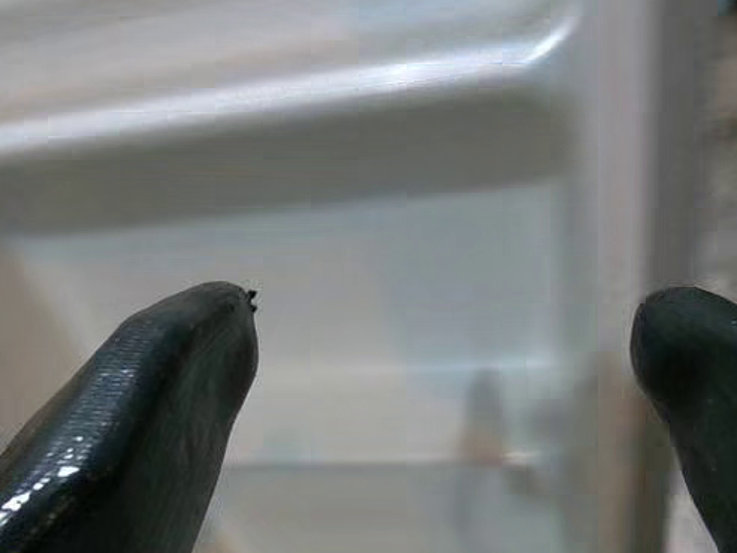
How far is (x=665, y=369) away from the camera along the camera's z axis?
3.58 inches

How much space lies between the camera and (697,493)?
0.083m

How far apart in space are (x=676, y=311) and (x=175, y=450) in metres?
0.073

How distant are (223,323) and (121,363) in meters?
0.021

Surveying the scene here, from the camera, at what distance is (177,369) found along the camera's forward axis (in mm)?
71

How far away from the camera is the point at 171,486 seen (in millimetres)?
72

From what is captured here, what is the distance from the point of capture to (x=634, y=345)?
101mm

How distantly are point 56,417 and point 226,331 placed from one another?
3.0 cm

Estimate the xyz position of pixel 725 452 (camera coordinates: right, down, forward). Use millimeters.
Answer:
(46, 23, 76)

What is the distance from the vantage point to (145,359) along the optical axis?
0.228 feet

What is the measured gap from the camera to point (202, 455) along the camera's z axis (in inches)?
3.25

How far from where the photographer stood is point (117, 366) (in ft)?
0.227

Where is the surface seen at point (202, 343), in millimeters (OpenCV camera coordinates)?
(-21, 9, 80)
